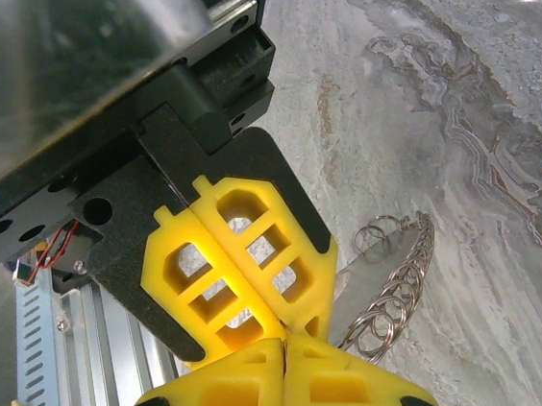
1. Estimate how far from the lens pixel (436, 125) is.
11.3 inches.
2. What depth does the camera see pixel (283, 17) at?
16.5 inches.
3. camera to pixel (263, 76) distance pls
5.0 inches.
4. Of pixel (352, 287) and pixel (131, 333), which lies nearer to the camera?
Pixel (352, 287).
5. From where this photo was taken, how far away is pixel (129, 132)?
3.3 inches.
6. distance camera pixel (159, 359)
10.9 inches.
